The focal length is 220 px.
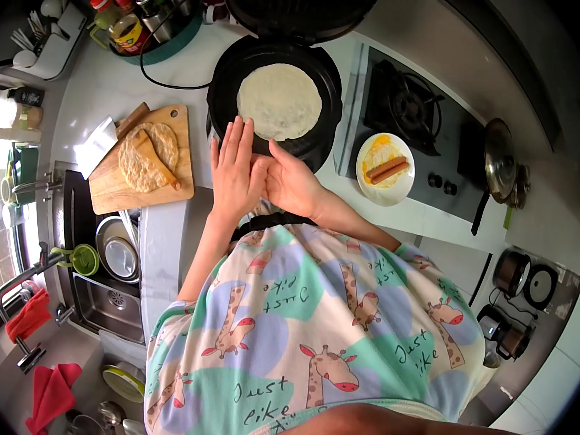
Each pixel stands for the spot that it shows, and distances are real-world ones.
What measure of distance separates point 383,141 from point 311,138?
221 millimetres

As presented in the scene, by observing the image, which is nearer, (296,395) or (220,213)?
(296,395)

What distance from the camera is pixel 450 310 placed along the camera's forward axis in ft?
0.598

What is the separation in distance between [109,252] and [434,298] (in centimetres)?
92.4

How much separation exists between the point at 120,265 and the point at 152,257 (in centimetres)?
24.6

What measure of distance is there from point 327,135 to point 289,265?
14.45 inches

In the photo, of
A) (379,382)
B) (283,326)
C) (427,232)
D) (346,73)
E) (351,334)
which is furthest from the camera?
(427,232)

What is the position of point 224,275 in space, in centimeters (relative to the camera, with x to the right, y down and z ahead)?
(-8.0, 7.2, 26.1)

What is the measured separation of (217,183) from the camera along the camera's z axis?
36.0 centimetres

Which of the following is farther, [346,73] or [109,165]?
[346,73]

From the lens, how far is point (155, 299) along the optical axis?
22.78 inches

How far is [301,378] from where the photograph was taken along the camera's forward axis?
0.496 ft

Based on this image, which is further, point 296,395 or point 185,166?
point 185,166

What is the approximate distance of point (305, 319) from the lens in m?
0.200

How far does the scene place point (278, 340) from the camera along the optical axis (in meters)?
0.186

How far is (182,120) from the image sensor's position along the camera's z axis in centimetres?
47.4

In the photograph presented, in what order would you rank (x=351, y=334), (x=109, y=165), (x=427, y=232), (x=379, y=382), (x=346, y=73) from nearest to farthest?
(x=379, y=382), (x=351, y=334), (x=109, y=165), (x=346, y=73), (x=427, y=232)

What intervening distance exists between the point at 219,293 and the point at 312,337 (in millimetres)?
118

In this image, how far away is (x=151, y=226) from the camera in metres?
0.535

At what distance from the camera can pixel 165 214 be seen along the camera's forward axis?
537 mm

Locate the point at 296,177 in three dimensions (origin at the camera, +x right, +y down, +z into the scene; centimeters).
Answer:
(1.0, -5.8, 32.0)

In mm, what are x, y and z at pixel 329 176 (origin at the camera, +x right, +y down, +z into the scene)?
(108, -112, 593)

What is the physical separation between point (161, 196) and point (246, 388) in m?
0.505
